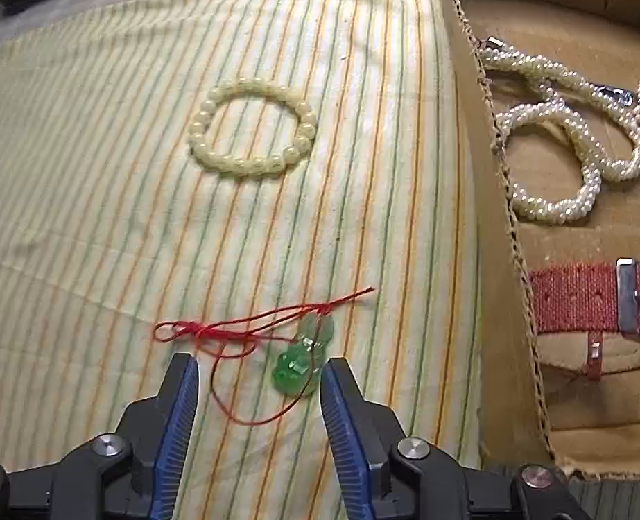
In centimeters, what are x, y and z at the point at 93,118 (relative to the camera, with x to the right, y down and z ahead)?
(-12.4, -8.0, 20.5)

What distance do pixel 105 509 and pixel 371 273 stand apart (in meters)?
0.122

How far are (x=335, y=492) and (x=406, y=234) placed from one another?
0.323ft

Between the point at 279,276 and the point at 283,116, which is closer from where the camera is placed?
the point at 279,276

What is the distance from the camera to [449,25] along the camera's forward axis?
0.161 metres

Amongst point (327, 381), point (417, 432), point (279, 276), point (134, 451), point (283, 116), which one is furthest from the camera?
point (283, 116)

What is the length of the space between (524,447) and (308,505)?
0.257ft

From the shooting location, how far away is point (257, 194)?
0.176 metres

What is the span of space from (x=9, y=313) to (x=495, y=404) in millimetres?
208

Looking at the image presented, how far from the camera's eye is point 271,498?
0.133 metres

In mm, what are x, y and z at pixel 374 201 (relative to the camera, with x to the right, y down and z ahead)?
(22, -23, 170)

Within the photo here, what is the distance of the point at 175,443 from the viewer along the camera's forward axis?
0.269 feet

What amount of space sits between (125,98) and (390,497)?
0.227 m

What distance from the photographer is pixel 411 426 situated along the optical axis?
5.42 inches

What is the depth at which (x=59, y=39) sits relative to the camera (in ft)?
0.784

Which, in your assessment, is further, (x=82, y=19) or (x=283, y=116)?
(x=82, y=19)

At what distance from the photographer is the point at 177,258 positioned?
0.168 meters

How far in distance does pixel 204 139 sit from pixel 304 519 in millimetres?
165

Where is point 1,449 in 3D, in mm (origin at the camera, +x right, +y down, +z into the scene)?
(-142, 90, 141)

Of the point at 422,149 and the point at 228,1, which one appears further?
the point at 228,1

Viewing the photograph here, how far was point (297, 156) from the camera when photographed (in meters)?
0.179

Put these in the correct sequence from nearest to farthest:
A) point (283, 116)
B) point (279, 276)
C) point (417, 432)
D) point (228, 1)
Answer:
point (417, 432) < point (279, 276) < point (283, 116) < point (228, 1)

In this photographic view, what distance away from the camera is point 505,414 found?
0.104 m
